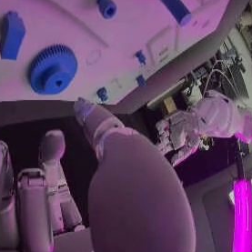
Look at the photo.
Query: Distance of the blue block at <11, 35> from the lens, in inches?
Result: Roughly 1.9 in.
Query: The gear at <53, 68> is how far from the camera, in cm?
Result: About 11.5 cm.
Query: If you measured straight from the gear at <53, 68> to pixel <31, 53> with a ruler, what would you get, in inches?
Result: 1.1 in
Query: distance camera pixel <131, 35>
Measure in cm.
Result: 17.5 cm.
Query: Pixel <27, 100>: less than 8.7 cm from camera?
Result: No
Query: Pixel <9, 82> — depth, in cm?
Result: Maybe 9.5 cm.
